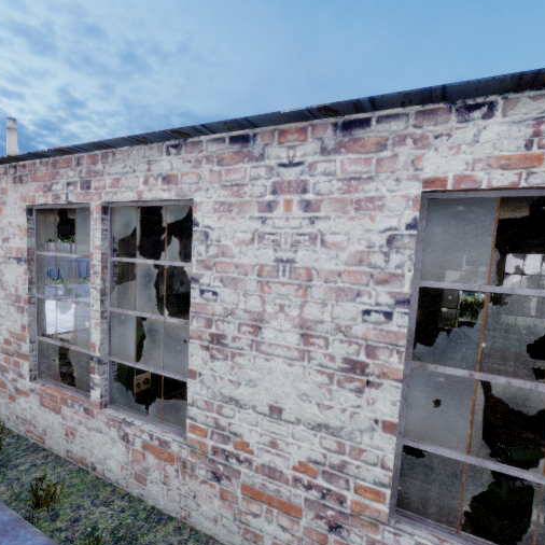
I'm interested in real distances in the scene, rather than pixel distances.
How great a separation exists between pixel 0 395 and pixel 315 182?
7.37 metres

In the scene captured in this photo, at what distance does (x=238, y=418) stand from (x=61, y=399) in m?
3.58

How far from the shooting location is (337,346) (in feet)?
11.3

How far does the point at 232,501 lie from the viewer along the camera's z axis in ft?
13.4

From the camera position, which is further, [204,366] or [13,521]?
[204,366]

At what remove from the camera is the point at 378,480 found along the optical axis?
327 centimetres

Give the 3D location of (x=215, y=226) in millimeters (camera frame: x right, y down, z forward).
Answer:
(-672, -532, 4108)

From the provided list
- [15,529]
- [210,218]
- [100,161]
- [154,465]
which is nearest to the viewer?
[15,529]

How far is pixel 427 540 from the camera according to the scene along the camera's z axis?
307 centimetres

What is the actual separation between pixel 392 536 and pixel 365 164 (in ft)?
11.7

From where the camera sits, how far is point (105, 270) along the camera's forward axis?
5.16 metres

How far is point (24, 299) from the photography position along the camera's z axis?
608 centimetres

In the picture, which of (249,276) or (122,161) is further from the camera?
(122,161)

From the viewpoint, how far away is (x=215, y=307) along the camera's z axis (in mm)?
4131

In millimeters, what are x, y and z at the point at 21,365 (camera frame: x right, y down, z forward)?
(-4658, 1733, 6209)

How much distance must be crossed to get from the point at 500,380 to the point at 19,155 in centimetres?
709

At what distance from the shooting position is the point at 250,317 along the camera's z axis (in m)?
3.91

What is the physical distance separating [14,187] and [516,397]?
42.1ft

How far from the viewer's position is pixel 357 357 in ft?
11.0

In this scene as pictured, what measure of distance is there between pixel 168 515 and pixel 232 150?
4870mm

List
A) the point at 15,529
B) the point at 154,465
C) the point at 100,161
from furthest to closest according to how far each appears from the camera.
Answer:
the point at 100,161 → the point at 154,465 → the point at 15,529

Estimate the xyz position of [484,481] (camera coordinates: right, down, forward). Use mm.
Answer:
(2526, 2508, 4012)

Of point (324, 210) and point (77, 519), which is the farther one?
point (77, 519)
